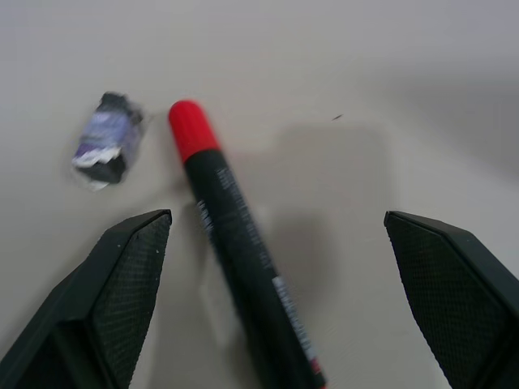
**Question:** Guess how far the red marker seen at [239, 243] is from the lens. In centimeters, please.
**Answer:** 10.4 cm

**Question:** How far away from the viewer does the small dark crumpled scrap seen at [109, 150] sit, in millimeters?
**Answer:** 117 mm

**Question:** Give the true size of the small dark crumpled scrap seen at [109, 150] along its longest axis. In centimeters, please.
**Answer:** 3.7 cm

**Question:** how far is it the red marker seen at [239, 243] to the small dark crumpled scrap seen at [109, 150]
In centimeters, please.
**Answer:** 6.0 cm

